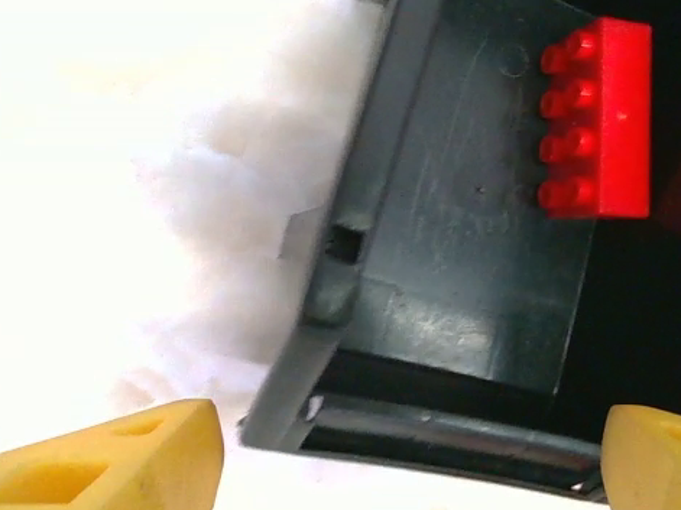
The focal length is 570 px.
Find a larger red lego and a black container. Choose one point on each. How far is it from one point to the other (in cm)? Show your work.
Larger red lego: pixel (596, 100), depth: about 18.3 cm
Black container: pixel (470, 338), depth: about 19.9 cm
Gap across the image: about 8.9 cm
Depth gap = 19.9 - 18.3 = 1.6 cm
Distance = sqrt(gap across the image^2 + depth gap^2) = sqrt(8.9^2 + 1.6^2) = 9.0 cm
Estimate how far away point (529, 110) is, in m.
0.208
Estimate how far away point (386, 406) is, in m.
0.145
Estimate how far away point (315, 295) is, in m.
0.107
